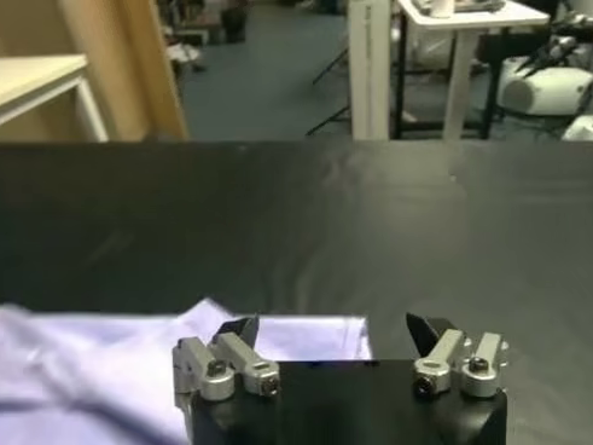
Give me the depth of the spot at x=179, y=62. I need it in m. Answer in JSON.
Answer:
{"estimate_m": 3.9}
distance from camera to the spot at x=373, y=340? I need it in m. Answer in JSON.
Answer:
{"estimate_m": 0.3}
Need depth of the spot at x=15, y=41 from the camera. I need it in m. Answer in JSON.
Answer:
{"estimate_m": 2.0}
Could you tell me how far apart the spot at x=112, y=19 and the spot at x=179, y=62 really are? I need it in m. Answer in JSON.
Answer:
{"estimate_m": 1.9}
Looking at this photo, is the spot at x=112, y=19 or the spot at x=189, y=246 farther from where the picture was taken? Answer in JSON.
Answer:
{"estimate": "spot at x=112, y=19"}
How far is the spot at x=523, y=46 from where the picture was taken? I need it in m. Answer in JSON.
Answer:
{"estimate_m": 2.8}
